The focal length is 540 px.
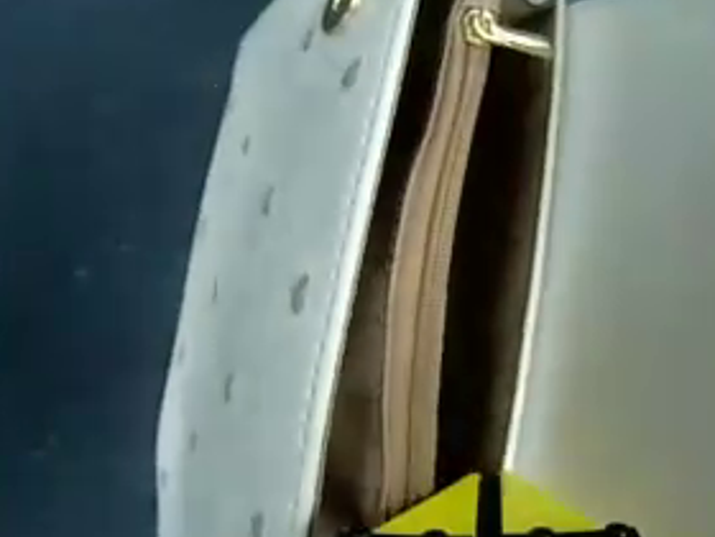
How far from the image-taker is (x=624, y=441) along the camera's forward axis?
99 millimetres

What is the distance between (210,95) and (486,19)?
0.408 feet

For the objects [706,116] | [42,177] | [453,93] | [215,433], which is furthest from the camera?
[42,177]

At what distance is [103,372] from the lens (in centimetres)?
17.8

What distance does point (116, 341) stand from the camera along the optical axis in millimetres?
181

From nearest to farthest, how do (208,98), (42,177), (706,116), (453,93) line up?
(706,116) → (453,93) → (42,177) → (208,98)

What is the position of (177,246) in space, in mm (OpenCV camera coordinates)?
(-68, -8, 195)

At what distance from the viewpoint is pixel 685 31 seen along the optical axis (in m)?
0.098

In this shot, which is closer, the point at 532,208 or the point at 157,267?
the point at 532,208

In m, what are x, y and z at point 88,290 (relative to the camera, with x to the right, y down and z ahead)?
(-0.098, 0.007, 0.178)

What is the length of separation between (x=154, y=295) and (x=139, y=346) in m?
0.019

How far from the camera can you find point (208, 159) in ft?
0.660

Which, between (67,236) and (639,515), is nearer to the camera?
(639,515)

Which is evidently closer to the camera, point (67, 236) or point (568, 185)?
point (568, 185)

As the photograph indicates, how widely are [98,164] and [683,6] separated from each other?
7.45 inches

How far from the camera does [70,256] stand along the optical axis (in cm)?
17.4

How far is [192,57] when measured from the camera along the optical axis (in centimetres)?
19.8

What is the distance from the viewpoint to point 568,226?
0.122 meters

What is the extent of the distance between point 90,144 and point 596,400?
0.599 ft

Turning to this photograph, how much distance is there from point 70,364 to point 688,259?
0.190 m

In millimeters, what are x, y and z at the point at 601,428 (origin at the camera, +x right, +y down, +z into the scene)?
(51, 35, 105)

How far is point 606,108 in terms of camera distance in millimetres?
116

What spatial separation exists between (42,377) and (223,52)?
140 millimetres
